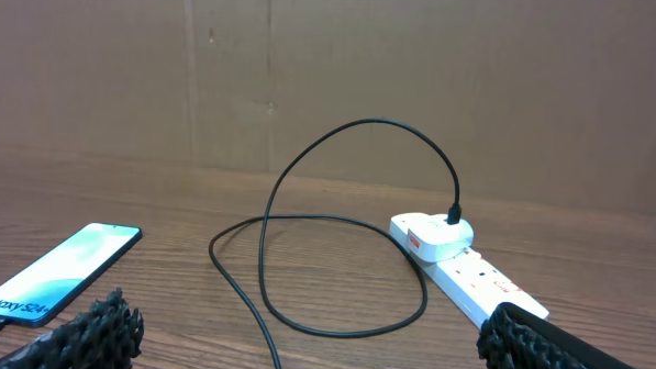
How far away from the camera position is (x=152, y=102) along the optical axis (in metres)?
0.63

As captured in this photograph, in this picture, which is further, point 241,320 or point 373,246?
point 373,246

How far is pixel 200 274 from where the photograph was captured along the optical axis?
38.7cm

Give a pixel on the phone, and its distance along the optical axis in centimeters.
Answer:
(60, 271), 36.2 centimeters

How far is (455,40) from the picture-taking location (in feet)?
1.74

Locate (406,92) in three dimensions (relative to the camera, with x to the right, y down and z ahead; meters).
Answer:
(0.123, -0.145, 0.568)

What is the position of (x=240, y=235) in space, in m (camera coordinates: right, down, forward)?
(-0.115, 0.067, 0.462)

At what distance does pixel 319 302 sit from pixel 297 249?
0.09m

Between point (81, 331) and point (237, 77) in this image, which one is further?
point (237, 77)

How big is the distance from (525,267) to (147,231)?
1.563ft

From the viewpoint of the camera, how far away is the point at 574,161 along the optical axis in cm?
57.3

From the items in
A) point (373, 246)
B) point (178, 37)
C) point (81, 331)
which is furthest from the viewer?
point (178, 37)

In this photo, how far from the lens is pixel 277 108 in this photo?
60.6cm

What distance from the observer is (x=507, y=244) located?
476 millimetres

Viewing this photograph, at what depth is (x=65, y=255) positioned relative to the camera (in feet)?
1.28

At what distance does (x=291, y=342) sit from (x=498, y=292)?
0.669 ft

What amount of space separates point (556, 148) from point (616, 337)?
317 mm

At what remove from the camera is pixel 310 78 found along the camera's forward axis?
22.82 inches

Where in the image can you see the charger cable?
(299,217)

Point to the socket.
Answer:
[462, 263]
